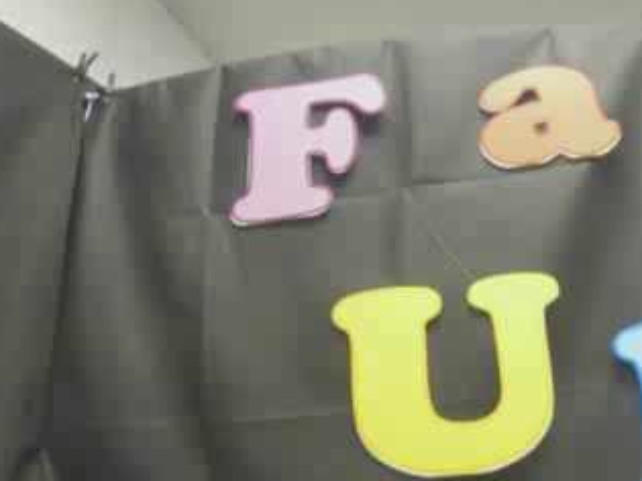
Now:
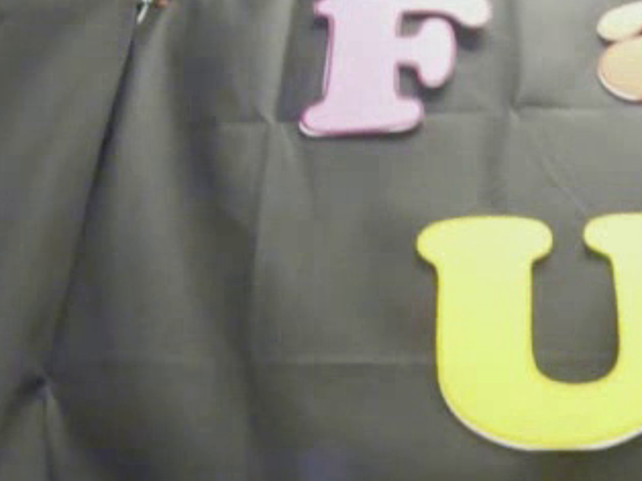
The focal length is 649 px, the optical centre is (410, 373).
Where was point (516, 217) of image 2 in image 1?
[410, 286]
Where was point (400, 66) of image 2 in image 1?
[311, 156]
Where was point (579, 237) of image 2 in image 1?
[464, 298]
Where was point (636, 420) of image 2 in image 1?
[519, 447]
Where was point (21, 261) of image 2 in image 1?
[10, 348]
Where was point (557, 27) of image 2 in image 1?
[445, 103]
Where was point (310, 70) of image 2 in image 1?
[236, 164]
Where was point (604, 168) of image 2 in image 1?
[485, 233]
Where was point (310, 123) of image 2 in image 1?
[238, 214]
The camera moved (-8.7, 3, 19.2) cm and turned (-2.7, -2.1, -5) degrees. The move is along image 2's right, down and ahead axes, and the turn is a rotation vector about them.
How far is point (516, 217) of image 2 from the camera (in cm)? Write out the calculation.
Match in image 1: (410, 286)
Lens distortion: too large to triangulate
Estimated depth ≈ 85.1 cm
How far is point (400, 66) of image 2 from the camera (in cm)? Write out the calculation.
Match in image 1: (311, 156)
Lens distortion: too large to triangulate
Estimated depth ≈ 94.0 cm
